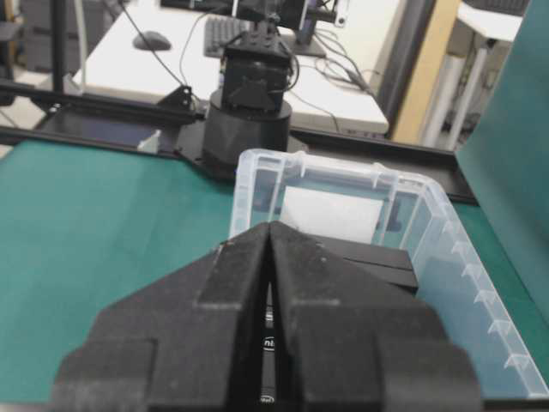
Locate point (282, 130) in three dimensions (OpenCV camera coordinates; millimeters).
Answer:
(14, -97, 647)

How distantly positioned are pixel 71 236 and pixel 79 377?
1.562 ft

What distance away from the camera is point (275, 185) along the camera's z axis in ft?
1.604

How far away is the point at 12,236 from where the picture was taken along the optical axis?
1.649 feet

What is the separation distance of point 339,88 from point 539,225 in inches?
21.51

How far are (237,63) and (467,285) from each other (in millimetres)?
346

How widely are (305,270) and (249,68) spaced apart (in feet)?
1.727

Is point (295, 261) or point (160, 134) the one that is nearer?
point (295, 261)

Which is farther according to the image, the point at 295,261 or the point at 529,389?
the point at 529,389

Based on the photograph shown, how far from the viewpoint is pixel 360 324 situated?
0.082 m

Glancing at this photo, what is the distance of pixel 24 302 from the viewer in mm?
436

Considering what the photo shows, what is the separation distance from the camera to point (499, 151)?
675 mm

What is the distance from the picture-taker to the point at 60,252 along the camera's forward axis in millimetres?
496

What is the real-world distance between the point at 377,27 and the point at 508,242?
0.821 m

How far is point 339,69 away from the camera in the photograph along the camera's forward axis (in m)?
1.134

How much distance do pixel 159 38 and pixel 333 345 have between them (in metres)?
1.049

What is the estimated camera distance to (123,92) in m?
0.863

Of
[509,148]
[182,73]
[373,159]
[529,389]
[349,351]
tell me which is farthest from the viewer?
[182,73]

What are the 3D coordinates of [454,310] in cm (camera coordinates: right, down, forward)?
(13.2, 7.0, 40.3)

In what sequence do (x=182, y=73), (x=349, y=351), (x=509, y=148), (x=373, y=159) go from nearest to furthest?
(x=349, y=351)
(x=509, y=148)
(x=373, y=159)
(x=182, y=73)

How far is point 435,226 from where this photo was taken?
0.457 metres

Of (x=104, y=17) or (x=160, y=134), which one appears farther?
(x=104, y=17)

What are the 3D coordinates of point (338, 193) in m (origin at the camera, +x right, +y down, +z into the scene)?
(0.060, -0.018, 0.493)
